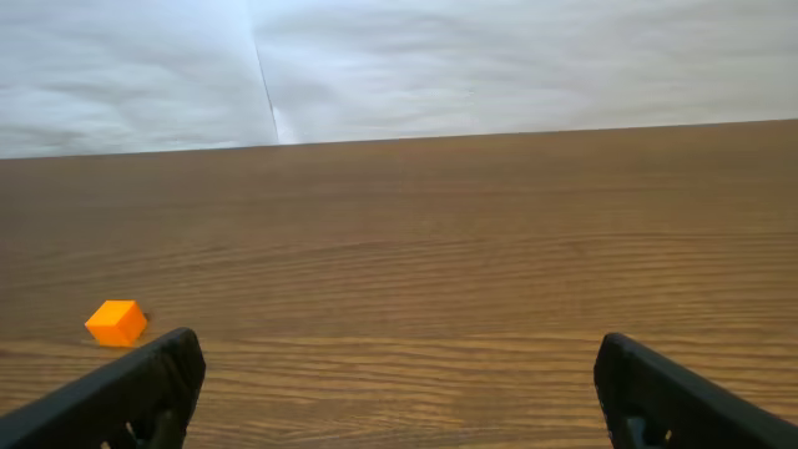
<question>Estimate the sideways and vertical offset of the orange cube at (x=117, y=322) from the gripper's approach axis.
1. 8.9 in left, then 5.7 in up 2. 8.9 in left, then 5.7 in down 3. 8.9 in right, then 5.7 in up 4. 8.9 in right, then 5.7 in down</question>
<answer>2</answer>
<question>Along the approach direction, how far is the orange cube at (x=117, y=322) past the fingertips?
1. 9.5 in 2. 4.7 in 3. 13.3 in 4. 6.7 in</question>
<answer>4</answer>
